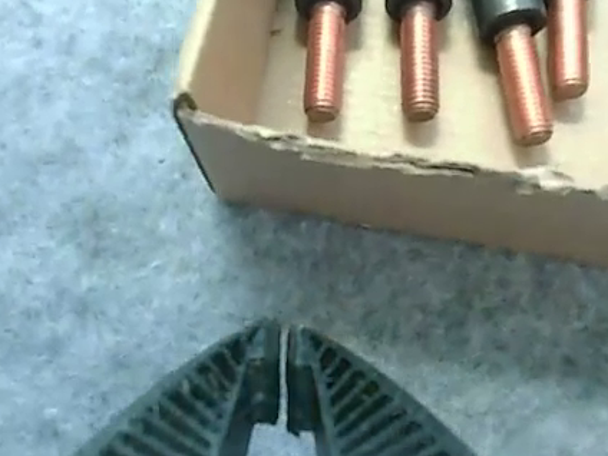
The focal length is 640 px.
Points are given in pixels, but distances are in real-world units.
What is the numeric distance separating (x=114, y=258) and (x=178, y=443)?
3.02 inches

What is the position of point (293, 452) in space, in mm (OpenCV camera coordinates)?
(-2, 51, 148)

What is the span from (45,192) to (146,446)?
95 mm

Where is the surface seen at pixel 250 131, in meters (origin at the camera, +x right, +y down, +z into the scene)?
(-0.010, -0.017, 0.116)

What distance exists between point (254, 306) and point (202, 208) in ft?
0.09

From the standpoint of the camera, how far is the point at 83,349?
0.16m

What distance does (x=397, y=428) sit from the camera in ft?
0.33

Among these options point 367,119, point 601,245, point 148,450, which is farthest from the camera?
point 367,119

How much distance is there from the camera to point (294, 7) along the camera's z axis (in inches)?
7.04

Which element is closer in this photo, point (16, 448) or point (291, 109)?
point (16, 448)

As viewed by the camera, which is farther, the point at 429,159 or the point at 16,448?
the point at 16,448

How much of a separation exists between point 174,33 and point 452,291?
10.3 centimetres

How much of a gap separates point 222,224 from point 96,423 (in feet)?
0.18

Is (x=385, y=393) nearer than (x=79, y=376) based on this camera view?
Yes

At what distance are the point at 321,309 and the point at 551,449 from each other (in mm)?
61

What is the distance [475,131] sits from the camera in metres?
0.17

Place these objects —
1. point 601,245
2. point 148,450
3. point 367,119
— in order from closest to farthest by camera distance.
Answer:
1. point 148,450
2. point 601,245
3. point 367,119

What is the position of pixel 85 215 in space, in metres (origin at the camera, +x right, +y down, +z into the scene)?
(-0.055, -0.003, 0.165)

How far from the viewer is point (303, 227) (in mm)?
163

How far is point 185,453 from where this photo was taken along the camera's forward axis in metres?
0.09

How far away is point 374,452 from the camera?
94 mm

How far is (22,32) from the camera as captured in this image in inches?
7.15

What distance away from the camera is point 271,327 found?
12.7 cm
